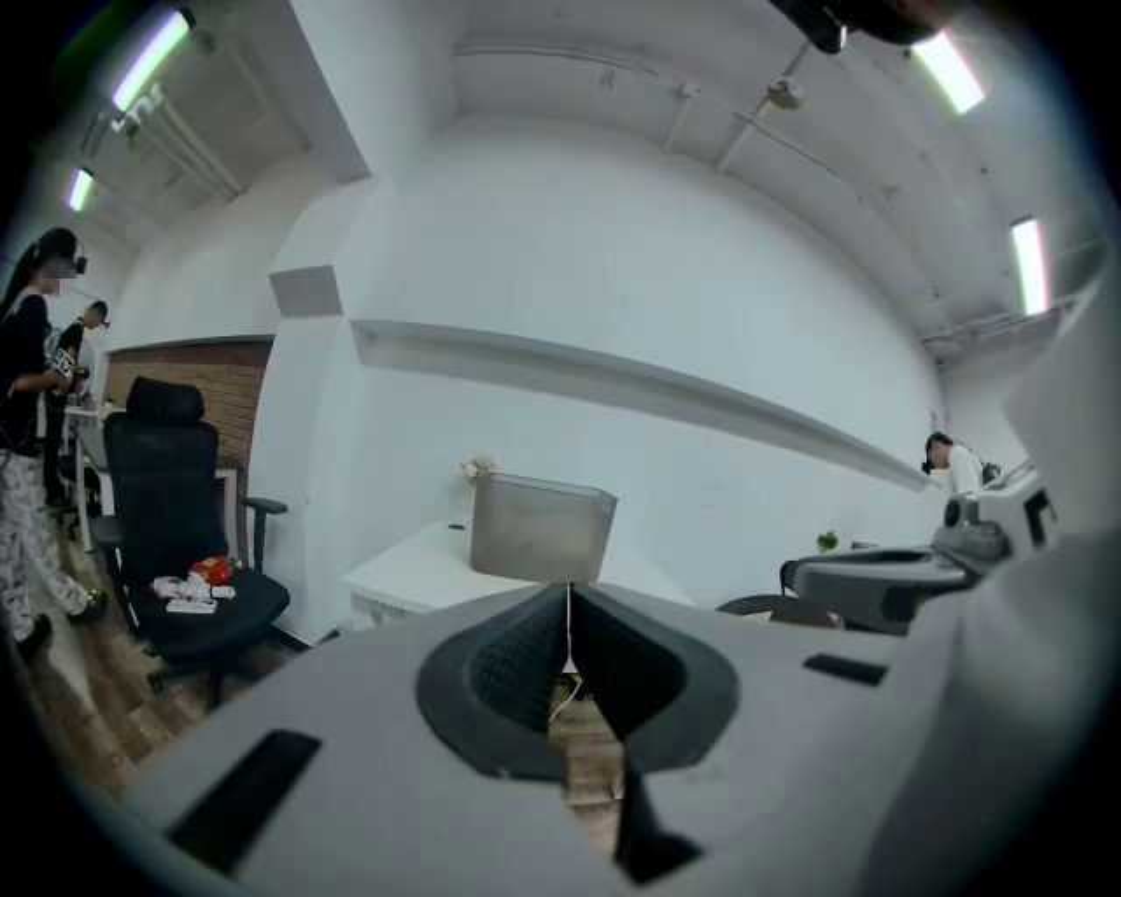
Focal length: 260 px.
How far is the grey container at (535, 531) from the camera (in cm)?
63.3
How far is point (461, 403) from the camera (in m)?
1.01
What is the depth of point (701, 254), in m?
0.99
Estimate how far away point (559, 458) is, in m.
1.04
